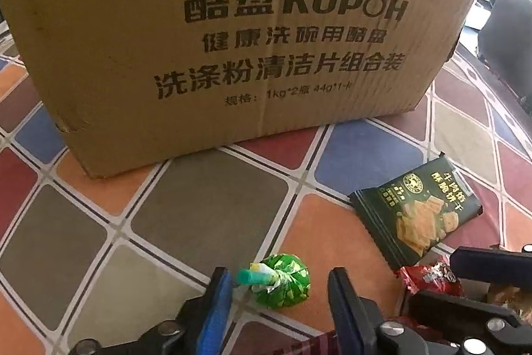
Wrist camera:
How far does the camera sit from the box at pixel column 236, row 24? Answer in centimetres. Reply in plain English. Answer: The camera sees the box at pixel column 236, row 24 at a depth of 9.4cm.
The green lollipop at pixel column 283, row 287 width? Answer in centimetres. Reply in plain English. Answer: To fit around the green lollipop at pixel column 283, row 287, the fingers should spread 2.5cm.
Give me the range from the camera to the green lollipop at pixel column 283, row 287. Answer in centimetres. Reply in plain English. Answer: From the viewpoint of this photo, the green lollipop at pixel column 283, row 287 is 11.0cm away.
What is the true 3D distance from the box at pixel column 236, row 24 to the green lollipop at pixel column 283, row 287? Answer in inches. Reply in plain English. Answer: A string stretched from the box at pixel column 236, row 24 to the green lollipop at pixel column 283, row 287 would measure 4.1in.
